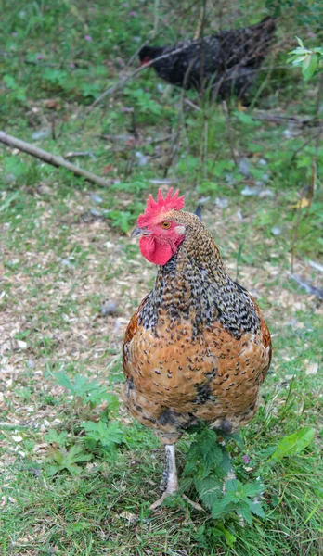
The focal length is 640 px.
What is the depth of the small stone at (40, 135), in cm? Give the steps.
Edge pixels: (31, 137), (50, 132)
True size ≈ 19.0 cm
Size in the image = √((50 - 31)² + (137 - 132)²) = 20 px
Distance = focal length × true size / size in the image = 640 × 19.0 / 20 = 608.0 cm
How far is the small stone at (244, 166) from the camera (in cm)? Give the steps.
Edge pixels: (244, 158), (244, 175)
True size ≈ 16.7 cm
Size in the image = 175 - 158 = 17 px
Distance = focal length × true size / size in the image = 640 × 16.7 / 17 = 628.7 cm
